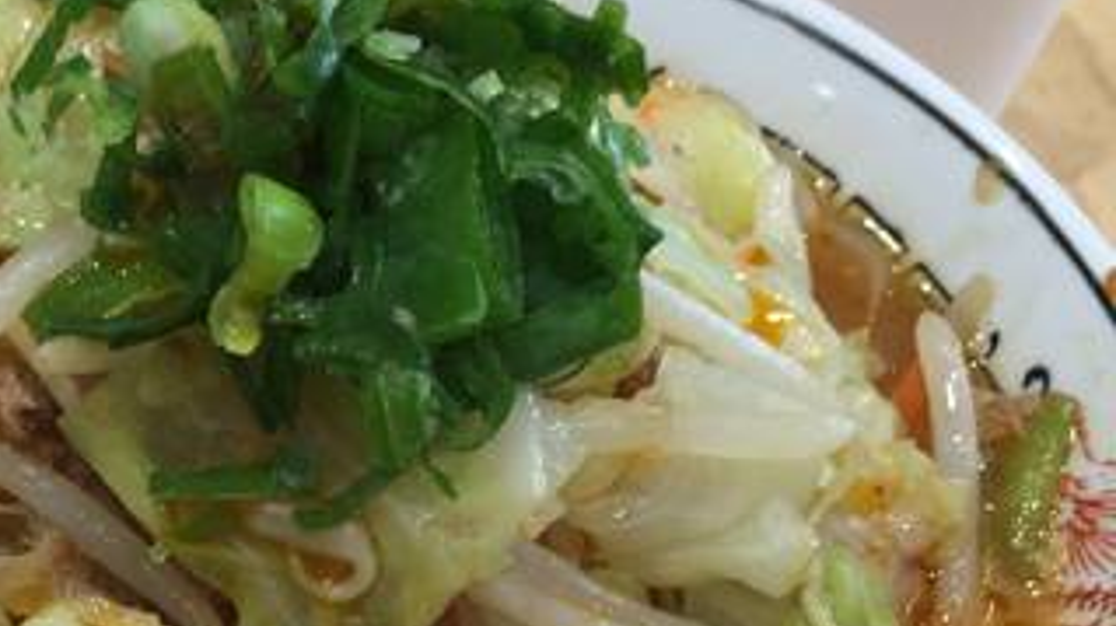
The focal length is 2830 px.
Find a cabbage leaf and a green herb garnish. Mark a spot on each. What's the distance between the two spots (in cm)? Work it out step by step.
Cabbage leaf: at (274, 571), depth ≈ 32.8 cm
Green herb garnish: at (337, 159), depth ≈ 30.5 cm
Gap in the image plane ≈ 4.4 cm
Depth gap = 32.8 - 30.5 = 2.3 cm
Distance = √(gap in the image plane² + depth gap²) = √(4.4² + 2.3²) = 5.0 cm
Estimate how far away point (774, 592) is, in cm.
34.8
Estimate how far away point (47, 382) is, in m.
0.334
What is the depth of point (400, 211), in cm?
30.3
